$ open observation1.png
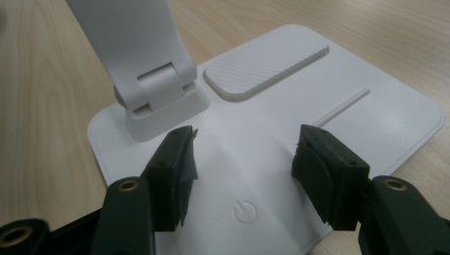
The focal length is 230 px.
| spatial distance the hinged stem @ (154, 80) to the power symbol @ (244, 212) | 72mm |
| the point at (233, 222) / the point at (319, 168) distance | 41mm |
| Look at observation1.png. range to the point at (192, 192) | 103mm |
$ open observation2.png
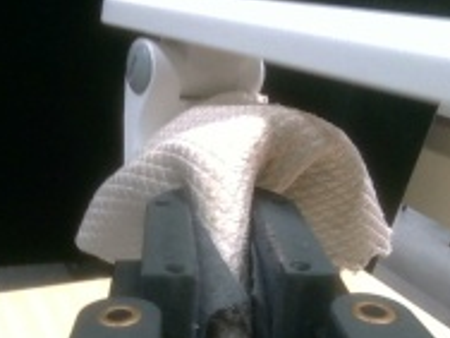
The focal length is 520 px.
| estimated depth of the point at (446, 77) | 91mm |
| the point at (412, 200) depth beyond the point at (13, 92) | 1090mm |
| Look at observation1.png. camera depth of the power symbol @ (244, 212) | 96mm |
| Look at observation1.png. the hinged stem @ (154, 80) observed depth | 108mm |
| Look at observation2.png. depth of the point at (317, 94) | 1290mm |
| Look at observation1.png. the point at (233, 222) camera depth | 94mm |
